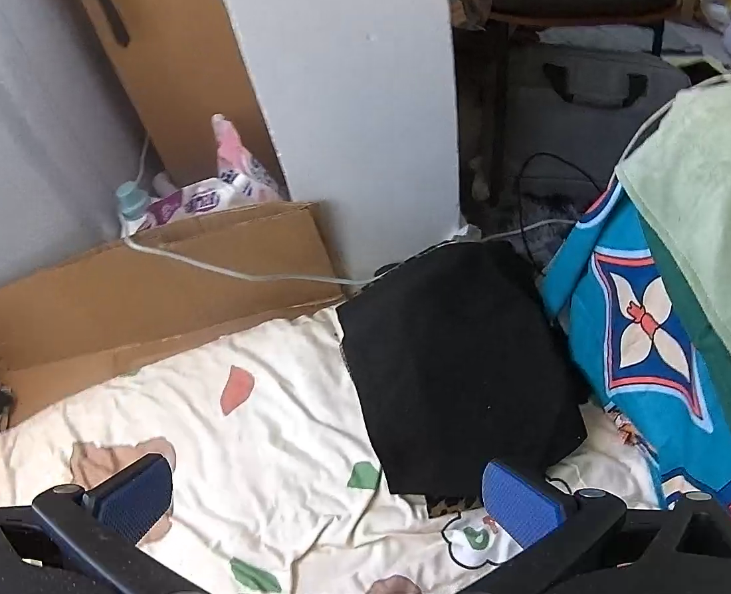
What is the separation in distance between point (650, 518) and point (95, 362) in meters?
0.967

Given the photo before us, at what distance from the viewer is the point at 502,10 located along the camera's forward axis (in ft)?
1.959

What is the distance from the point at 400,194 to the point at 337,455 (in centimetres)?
38.4

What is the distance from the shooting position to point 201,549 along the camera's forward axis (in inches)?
23.48

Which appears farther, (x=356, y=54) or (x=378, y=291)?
(x=378, y=291)

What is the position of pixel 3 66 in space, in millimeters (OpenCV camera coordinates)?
(-498, -343, 500)

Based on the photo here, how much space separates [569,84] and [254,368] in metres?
0.721

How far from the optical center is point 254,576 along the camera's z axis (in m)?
0.568

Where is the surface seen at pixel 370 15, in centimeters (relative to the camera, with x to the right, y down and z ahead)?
(1.0, -32.4, 50.2)

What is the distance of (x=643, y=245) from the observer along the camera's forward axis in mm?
454

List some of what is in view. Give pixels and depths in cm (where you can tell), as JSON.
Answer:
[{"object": "blue patterned cloth", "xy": [647, 332], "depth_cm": 47.3}, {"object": "folded black garment", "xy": [458, 359], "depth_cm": 63.3}, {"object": "cream bear-print sheet", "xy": [235, 445], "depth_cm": 69.0}, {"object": "white cable", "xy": [247, 277]}]

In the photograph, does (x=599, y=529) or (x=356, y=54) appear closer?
(x=599, y=529)

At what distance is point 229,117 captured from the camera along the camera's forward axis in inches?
33.93

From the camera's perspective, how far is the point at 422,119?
2.043ft

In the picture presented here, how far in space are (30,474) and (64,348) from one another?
264mm

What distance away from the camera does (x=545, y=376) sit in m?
0.624

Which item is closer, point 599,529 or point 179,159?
point 599,529

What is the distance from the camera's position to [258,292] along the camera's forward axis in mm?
792
